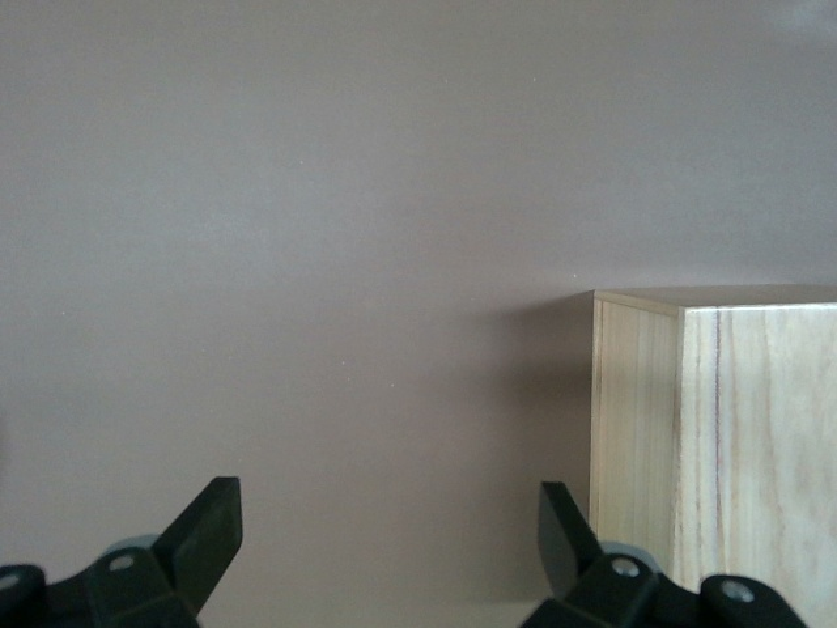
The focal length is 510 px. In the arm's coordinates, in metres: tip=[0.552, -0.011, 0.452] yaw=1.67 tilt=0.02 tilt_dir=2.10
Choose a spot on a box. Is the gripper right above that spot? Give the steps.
Box: pixel (733, 444)
Spot straight below the gripper: (408, 340)
Gap right in the picture ≈ 0.275 m
Gap up in the picture ≈ -0.069 m
Picture right, in the arm's axes = (cos(yaw), sin(yaw)) = (cos(1.67), sin(1.67)) = (-0.099, 0.995)
Picture up, in the arm's axes = (-sin(yaw), cos(yaw)) = (-0.995, -0.099)
Move = gap right * picture right + gap up * picture up = 0.275 * (-0.099, 0.995) + (-0.069) * (-0.995, -0.099) = (0.041, 0.280) m
Goal = tip + move = (0.552, -0.011) + (0.041, 0.280) = (0.593, 0.269) m
Distance to move = sqrt(0.041^2 + 0.280^2) = 0.283 m
Lined up (within 0.02 m)? 0.283 >= 0.02, so no
